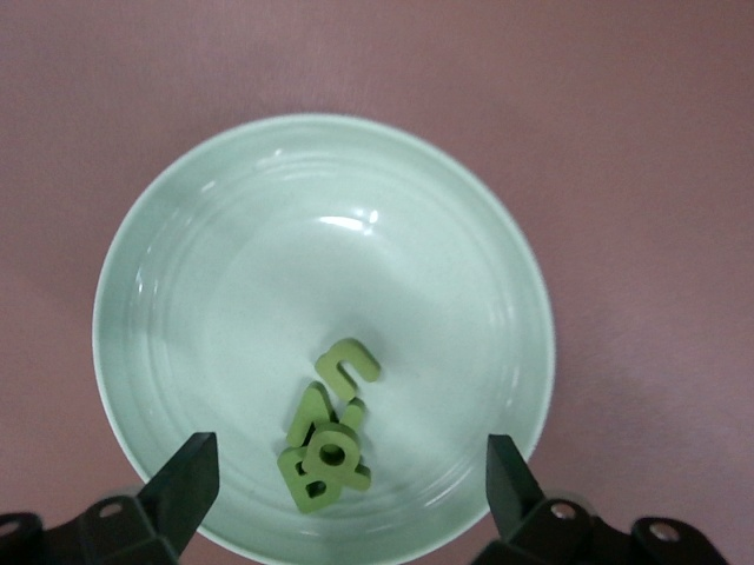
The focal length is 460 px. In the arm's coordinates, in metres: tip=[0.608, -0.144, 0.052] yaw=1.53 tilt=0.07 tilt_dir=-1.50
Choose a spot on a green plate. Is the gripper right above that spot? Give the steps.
Green plate: pixel (140, 236)
Going straight down, the gripper lands at: (366, 409)
Offset right in the picture ≈ -0.095 m
Offset up in the picture ≈ 0.082 m
Picture right, in the arm's axes = (cos(yaw), sin(yaw)) = (cos(1.53), sin(1.53)) = (0.041, 0.999)
Picture up, in the arm's axes = (-sin(yaw), cos(yaw)) = (-0.999, 0.041)
Move = offset right × picture right + offset up × picture up = -0.095 × (0.041, 0.999) + 0.082 × (-0.999, 0.041) = (-0.086, -0.092) m
New position = tip + move = (0.608, -0.144) + (-0.086, -0.092) = (0.522, -0.236) m
Length of the move = √((-0.086)² + (-0.092)²) = 0.126 m
Lined up (within 0.02 m)? 0.126 ≥ 0.02, so no
